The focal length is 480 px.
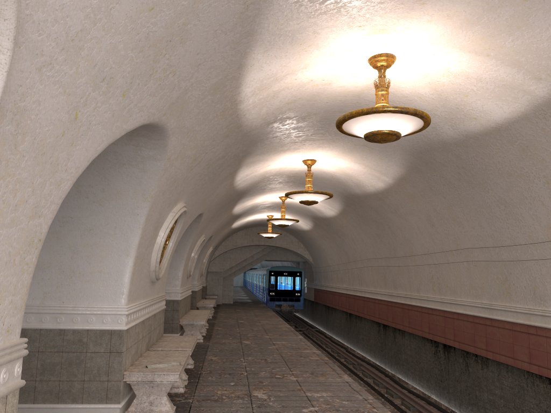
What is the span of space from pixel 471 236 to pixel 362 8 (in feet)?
17.9

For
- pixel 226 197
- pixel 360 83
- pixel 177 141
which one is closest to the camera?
pixel 177 141

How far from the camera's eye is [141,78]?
9.96ft

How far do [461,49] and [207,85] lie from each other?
104 inches

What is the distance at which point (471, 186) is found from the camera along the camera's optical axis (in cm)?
752

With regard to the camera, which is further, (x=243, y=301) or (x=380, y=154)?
(x=243, y=301)

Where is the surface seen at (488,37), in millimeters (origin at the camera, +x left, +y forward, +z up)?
(-2037, 4568, 1620)

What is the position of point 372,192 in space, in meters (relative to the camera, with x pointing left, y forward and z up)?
(-2.24, 10.98, 0.32)

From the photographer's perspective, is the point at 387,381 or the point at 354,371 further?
the point at 354,371

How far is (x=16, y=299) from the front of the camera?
98.4 inches

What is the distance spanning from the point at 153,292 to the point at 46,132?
5182 millimetres

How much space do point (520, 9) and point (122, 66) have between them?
11.1ft

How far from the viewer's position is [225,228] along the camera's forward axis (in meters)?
18.0

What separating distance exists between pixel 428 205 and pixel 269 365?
4.26 metres

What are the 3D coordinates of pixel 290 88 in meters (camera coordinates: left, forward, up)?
(-0.18, 5.71, 1.41)

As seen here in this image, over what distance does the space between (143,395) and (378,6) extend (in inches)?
184

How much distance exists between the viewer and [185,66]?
351 cm

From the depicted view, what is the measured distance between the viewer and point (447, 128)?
6660 mm

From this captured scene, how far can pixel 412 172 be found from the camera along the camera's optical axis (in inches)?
341

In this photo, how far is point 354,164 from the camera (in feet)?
32.1

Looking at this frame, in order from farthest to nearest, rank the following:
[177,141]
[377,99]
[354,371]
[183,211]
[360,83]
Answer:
[354,371] > [183,211] > [360,83] > [377,99] > [177,141]

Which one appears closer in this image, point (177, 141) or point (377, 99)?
point (177, 141)

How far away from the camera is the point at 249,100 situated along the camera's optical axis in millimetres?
5438
